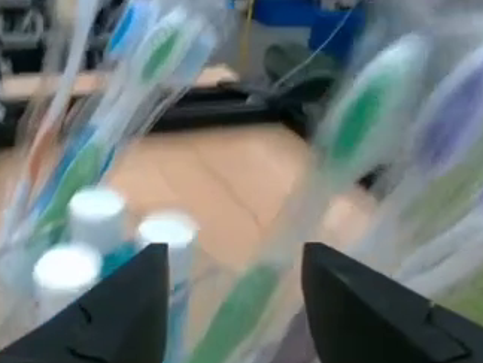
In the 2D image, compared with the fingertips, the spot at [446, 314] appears lower.
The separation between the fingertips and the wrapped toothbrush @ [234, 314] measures 4 centimetres.
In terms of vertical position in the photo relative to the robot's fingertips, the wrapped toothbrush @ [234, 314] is further down.
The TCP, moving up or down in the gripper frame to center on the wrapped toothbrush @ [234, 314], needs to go 3 centimetres down.
